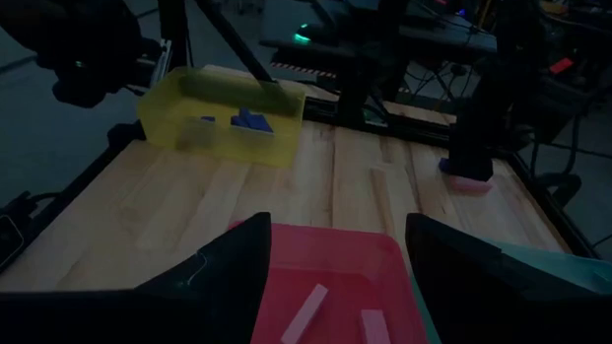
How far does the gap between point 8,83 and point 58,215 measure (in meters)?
2.372

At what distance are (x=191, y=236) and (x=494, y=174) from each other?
570mm

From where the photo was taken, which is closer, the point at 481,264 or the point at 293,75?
the point at 481,264

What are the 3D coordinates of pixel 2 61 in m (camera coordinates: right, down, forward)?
(-2.103, -0.765, 2.233)

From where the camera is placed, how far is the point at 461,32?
3.107 feet

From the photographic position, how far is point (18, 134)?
1.663 m

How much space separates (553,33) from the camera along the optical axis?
0.404 m

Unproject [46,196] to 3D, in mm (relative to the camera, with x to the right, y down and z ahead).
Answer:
(-309, 29, 382)

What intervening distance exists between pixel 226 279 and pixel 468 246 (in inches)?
2.28

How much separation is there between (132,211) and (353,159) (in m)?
0.359

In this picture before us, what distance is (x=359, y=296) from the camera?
36.3 cm

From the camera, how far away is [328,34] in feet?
2.903

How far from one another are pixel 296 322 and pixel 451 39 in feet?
2.837

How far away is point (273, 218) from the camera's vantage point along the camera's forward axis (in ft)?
1.435

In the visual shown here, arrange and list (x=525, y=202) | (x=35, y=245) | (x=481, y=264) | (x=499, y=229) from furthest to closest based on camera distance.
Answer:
(x=525, y=202), (x=499, y=229), (x=35, y=245), (x=481, y=264)

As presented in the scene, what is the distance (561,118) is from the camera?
41.3cm

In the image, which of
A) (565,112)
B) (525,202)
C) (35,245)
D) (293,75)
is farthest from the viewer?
(293,75)

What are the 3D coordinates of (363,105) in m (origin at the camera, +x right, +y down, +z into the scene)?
(0.119, -0.137, 0.664)

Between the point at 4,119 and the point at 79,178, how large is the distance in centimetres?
190.1

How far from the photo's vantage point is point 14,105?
1855 millimetres

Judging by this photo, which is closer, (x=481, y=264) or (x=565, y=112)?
(x=481, y=264)

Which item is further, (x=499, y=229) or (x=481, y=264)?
(x=499, y=229)

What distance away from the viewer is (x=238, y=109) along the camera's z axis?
635mm
